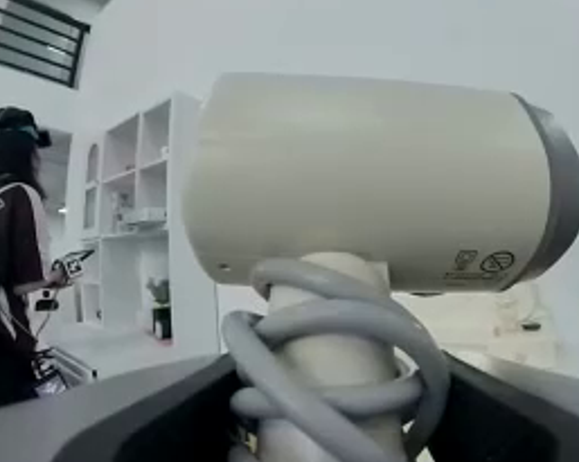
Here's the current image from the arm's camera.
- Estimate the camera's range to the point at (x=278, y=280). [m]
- About 0.079 m.
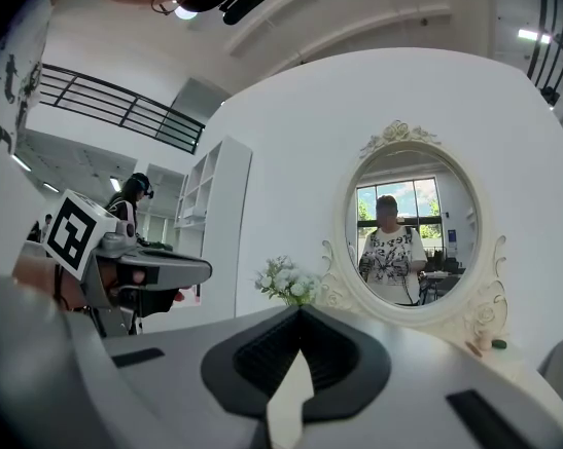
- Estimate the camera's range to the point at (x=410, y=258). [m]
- About 0.398 m.
